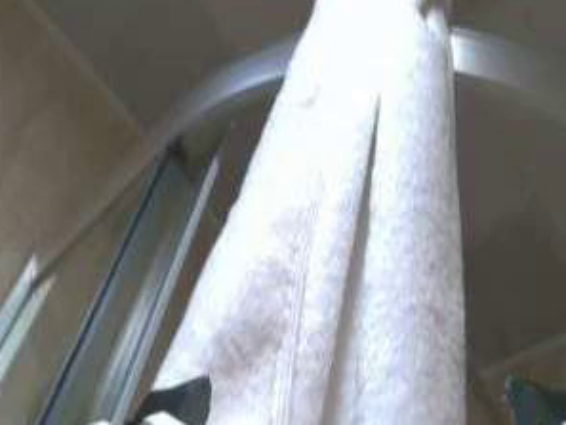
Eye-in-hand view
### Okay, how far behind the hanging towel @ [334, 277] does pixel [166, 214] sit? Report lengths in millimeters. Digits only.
377

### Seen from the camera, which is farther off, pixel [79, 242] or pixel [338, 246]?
pixel [79, 242]

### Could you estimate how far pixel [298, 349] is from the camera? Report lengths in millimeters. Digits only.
303

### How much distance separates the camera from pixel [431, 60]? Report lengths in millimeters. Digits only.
471

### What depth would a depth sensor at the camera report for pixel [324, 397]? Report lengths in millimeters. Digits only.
301

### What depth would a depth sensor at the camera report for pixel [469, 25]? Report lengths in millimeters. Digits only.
986

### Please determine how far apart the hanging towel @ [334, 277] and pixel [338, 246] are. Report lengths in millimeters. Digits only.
18

